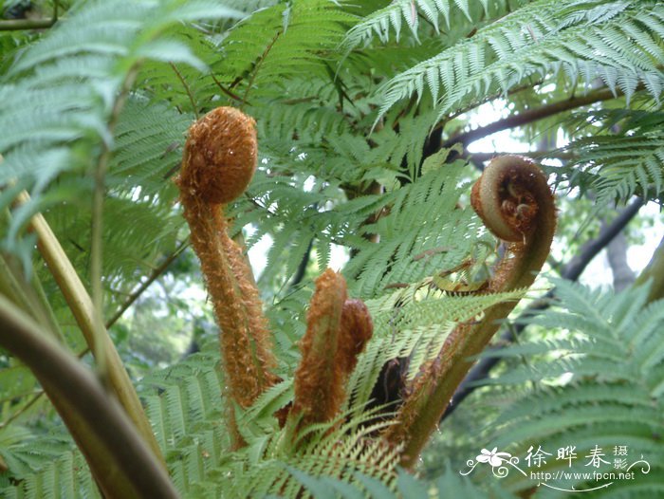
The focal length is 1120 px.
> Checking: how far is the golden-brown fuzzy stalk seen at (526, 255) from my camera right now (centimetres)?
116.2 cm
